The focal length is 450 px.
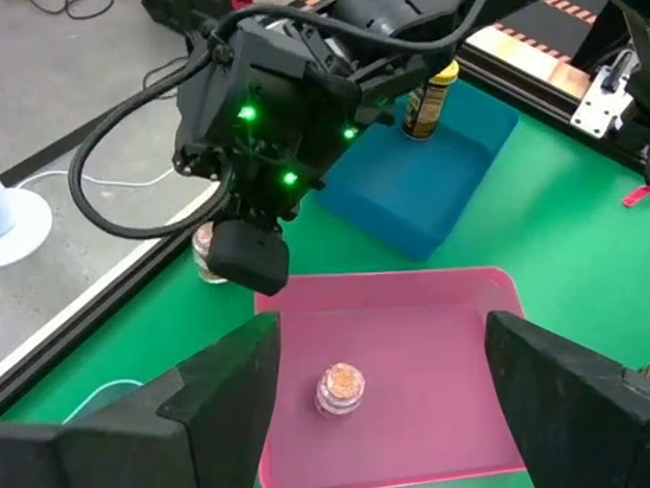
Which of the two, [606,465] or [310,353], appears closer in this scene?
[606,465]

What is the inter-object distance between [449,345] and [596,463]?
0.423 metres

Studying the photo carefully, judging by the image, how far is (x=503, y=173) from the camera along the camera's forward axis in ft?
2.030

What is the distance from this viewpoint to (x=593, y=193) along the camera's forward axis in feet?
2.014

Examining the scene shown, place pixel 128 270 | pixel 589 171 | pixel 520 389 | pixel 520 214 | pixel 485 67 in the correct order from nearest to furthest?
pixel 520 389 → pixel 128 270 → pixel 520 214 → pixel 589 171 → pixel 485 67

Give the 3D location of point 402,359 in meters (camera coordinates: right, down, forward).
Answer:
(0.079, 0.118, 0.457)

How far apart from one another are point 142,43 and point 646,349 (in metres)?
2.181

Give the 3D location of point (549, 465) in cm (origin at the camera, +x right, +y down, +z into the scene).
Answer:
(3.9, 3.9, 7.6)

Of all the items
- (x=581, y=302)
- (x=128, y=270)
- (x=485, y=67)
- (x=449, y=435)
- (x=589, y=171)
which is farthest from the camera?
(x=485, y=67)

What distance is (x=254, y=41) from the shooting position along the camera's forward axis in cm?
25.5

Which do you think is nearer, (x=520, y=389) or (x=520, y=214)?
(x=520, y=389)

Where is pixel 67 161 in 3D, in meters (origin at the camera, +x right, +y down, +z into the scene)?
(-0.915, -0.291, 1.633)

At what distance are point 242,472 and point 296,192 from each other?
0.978ft

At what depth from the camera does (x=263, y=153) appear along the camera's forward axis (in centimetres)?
32.9

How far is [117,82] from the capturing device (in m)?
1.880

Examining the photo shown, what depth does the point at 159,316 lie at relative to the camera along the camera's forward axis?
1.509 feet

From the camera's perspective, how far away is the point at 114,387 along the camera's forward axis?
0.365 m

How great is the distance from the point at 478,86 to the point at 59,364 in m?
0.685

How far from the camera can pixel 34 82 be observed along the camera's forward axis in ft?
6.030

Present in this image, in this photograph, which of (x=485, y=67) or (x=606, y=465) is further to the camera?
(x=485, y=67)

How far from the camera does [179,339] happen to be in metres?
0.449

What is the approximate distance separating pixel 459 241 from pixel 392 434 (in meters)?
0.246

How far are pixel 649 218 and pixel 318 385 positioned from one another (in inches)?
20.53
